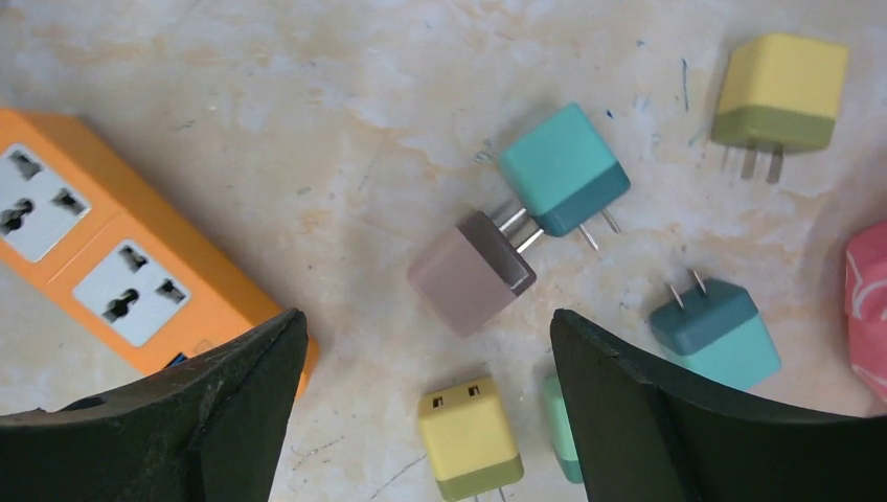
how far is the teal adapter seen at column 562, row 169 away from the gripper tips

87 mm.

